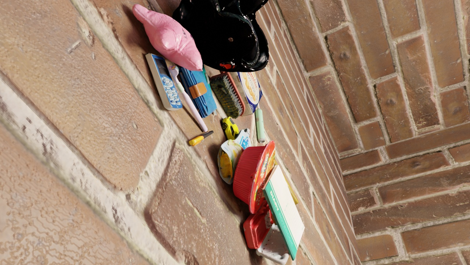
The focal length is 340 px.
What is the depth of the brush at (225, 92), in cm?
98.9
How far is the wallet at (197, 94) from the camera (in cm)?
83.6
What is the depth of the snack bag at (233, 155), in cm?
89.9
